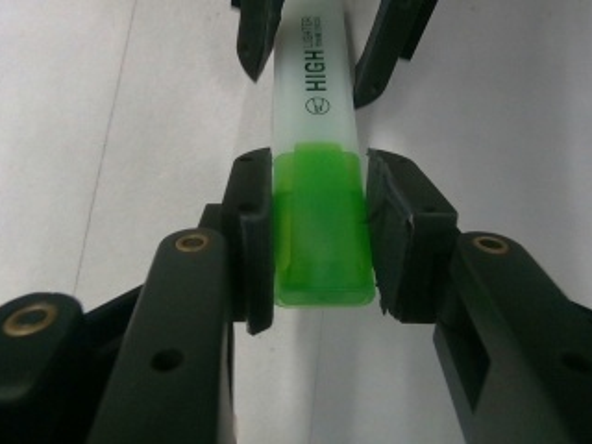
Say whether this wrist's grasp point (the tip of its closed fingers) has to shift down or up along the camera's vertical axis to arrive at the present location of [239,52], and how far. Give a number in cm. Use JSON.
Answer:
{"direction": "up", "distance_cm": 5.0}

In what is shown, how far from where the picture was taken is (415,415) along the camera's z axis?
0.432 feet

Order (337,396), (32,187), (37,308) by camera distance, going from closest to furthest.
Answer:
(37,308) → (337,396) → (32,187)

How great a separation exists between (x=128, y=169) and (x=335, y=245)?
0.330 feet

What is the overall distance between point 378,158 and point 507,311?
50 millimetres

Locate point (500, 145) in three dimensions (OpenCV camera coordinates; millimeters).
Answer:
(75, -28, 147)

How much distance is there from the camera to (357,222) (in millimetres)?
96

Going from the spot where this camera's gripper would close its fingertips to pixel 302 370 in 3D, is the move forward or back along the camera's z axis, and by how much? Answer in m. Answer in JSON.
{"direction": "forward", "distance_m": 0.029}

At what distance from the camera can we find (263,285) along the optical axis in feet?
0.271

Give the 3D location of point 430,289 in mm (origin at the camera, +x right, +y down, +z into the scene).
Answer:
(28, 14, 85)

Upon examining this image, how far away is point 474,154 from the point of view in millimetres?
147

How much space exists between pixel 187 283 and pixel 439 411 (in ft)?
0.345

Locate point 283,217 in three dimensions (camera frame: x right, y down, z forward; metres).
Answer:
(-0.003, -0.001, 0.095)

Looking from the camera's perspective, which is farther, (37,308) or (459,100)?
(459,100)

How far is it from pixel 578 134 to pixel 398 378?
10.9cm

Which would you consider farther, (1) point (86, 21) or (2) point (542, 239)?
(1) point (86, 21)

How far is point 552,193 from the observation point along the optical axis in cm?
14.2

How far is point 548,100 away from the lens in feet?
0.487

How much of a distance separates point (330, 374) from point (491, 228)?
7.6cm

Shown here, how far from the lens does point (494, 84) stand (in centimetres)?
15.1

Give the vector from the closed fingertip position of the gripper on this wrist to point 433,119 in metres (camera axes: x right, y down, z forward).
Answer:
(0.048, -0.034, 0.042)

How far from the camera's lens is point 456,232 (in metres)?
0.080

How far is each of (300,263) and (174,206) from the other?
77 mm

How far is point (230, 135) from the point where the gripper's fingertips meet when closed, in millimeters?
62

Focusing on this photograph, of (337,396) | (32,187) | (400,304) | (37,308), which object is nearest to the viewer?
(37,308)

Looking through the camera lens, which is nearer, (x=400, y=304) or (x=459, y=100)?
(x=400, y=304)

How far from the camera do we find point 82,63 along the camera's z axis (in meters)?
0.166
